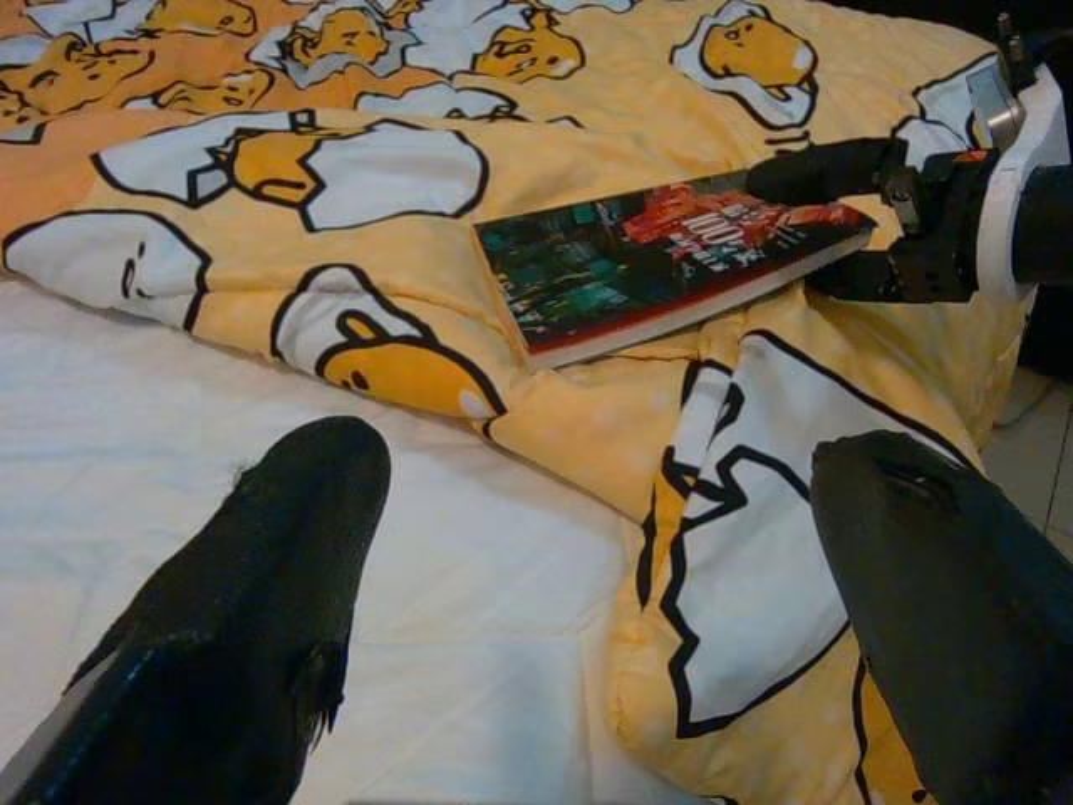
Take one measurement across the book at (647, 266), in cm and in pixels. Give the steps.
Actual span ≈ 20.4 cm
Edge pixels: (504, 298), (867, 217)
Span in pixels = √((867 − 504)² + (298 − 217)²) = 372 px
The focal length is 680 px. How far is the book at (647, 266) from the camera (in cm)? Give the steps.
Distance from the camera = focal length × actual span ÷ span in pixels = 680 × 20.4 ÷ 372 = 37.3 cm
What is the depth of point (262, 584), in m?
0.064
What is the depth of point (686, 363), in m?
0.348
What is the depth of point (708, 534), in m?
0.282
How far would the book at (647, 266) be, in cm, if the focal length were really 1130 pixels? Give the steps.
Distance from the camera = focal length × actual span ÷ span in pixels = 1130 × 20.4 ÷ 372 = 62.0 cm
